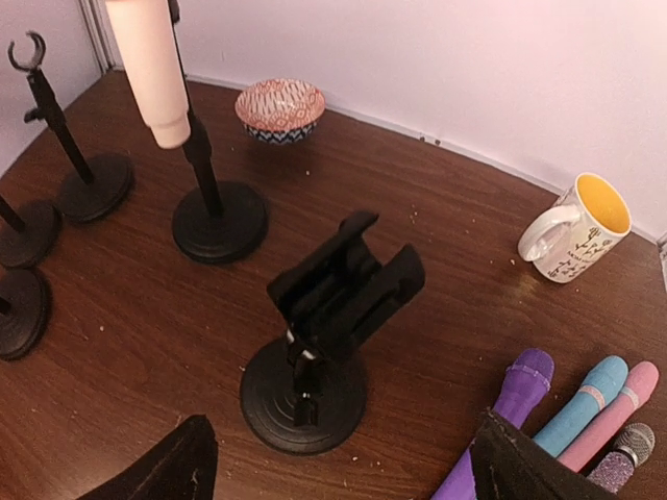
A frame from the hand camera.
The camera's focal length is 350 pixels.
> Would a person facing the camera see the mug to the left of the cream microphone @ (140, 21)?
yes
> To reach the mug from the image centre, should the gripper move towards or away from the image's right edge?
towards
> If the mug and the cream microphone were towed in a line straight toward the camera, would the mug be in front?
no
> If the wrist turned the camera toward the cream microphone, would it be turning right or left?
left
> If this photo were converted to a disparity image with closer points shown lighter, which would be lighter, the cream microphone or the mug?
the cream microphone
